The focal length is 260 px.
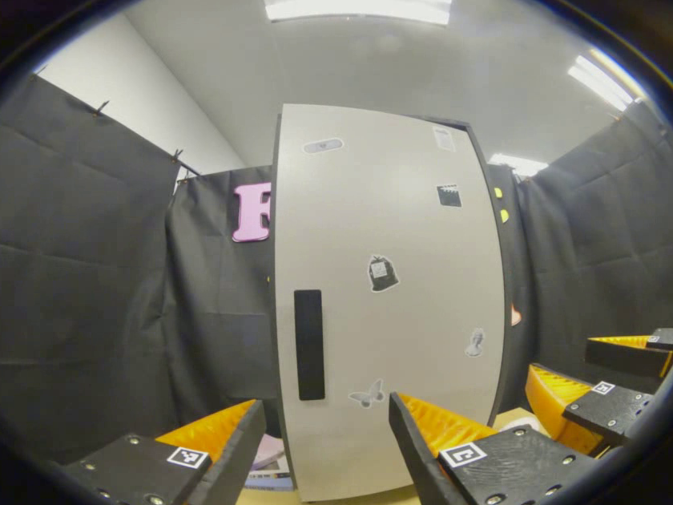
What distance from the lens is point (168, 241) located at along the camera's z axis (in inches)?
42.56

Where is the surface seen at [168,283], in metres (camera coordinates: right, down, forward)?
(-0.789, 0.157, 1.013)

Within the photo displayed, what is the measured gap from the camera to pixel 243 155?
2982 millimetres

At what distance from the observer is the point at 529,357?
0.938m

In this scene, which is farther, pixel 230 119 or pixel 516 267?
pixel 230 119

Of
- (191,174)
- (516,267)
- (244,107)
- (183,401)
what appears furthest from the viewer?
(244,107)

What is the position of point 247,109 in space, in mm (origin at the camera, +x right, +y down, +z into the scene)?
(-884, -1688, 2137)

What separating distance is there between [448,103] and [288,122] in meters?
2.374

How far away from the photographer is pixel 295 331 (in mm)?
361

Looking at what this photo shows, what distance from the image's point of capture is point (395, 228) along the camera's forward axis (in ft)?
1.353

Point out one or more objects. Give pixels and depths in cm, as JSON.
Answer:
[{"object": "cabinet door", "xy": [386, 309], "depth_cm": 38.1}]

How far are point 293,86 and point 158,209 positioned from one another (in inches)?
70.18

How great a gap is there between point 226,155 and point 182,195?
1.660 meters

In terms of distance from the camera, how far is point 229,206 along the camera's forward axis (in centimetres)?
120.4

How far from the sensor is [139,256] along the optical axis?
0.888 metres

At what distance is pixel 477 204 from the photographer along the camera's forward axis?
0.436m

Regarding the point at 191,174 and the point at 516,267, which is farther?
the point at 191,174

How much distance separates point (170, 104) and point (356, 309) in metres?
2.334
